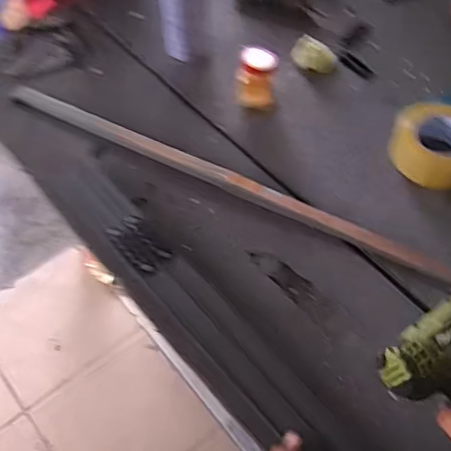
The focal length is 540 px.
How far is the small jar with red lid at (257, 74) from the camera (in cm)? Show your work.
Endpoints: (258, 46), (252, 108)
Real size ≈ 9.4 cm
Size in the image = √((258 - 252)² + (108 - 46)²) = 62 px
Depth = focal length · real size / size in the image = 540 · 9.4 / 62 = 81.9 cm
